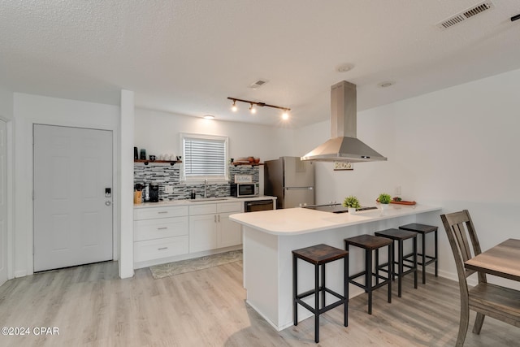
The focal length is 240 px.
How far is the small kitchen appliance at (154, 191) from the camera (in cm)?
385.4
